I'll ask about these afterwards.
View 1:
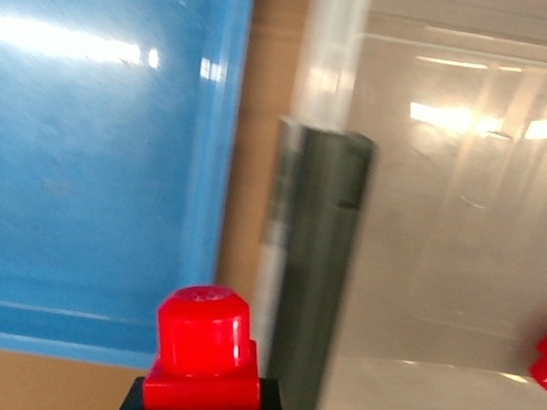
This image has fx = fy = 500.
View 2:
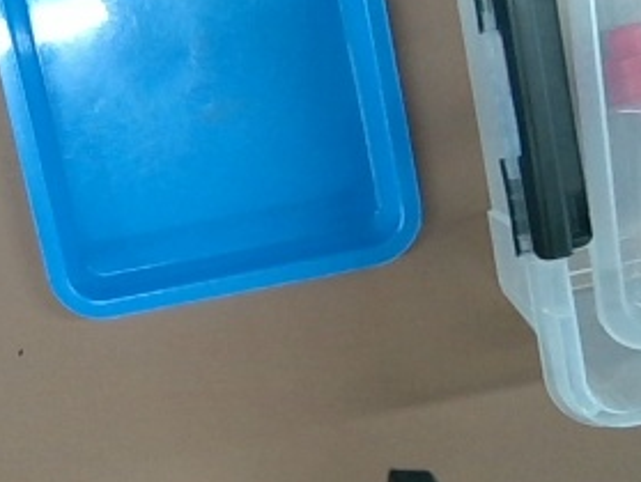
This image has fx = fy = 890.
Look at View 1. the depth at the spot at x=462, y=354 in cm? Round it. roughly 42 cm
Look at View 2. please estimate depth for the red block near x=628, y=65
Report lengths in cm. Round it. roughly 65 cm
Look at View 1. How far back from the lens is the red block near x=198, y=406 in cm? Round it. roughly 13 cm
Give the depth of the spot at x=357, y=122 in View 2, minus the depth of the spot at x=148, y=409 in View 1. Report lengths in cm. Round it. 51 cm
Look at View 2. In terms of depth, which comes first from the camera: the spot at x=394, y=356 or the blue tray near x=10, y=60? the blue tray near x=10, y=60
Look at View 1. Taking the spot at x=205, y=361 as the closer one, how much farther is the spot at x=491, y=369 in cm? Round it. roughly 29 cm
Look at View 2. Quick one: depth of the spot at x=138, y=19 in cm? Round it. roughly 61 cm
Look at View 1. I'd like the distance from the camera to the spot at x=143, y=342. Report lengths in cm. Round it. roughly 37 cm
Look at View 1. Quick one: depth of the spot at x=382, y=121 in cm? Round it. roughly 37 cm
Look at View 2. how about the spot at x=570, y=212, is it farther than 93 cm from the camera no
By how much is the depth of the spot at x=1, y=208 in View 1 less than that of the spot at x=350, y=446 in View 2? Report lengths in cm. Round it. 33 cm
